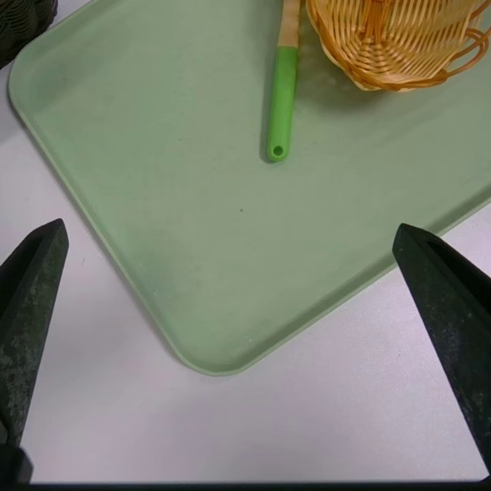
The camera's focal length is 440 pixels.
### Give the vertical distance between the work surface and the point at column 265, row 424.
Roughly 0.000 m

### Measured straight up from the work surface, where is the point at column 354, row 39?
Roughly 0.020 m

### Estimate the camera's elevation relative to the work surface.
Roughly 0.299 m

